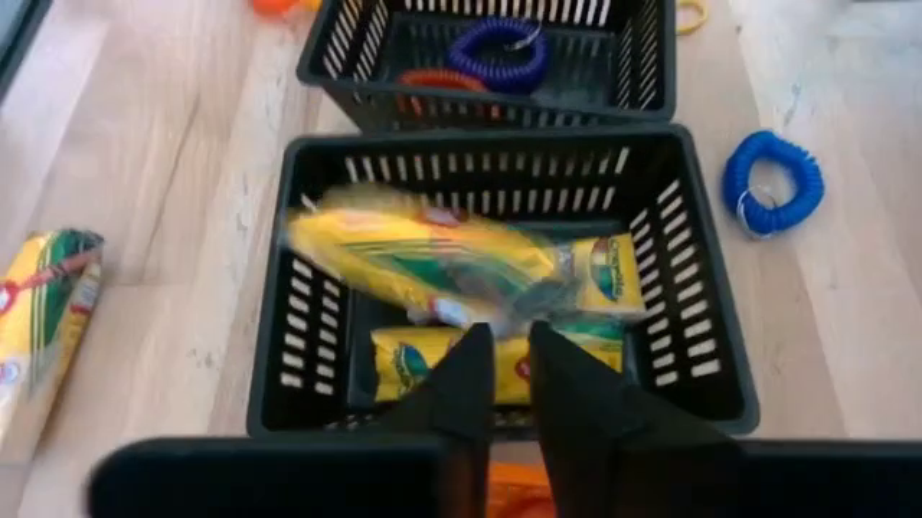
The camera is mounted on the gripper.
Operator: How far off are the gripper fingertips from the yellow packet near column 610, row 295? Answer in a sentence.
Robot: The yellow packet near column 610, row 295 sits 9.0cm from the gripper's fingertips.
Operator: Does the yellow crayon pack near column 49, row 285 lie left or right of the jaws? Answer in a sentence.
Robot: For alignment with the yellow crayon pack near column 49, row 285, the direction of travel is left.
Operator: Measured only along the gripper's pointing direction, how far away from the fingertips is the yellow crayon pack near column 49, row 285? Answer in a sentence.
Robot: Projected onto the approach axis, the distance from the fingertips to the yellow crayon pack near column 49, row 285 comes to 7.8cm.
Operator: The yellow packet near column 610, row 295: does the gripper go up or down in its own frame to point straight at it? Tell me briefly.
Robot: Move down.
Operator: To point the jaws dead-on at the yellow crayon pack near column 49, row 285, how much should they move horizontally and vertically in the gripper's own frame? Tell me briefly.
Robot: You'd move 18.1cm to the left and 2.1cm down.
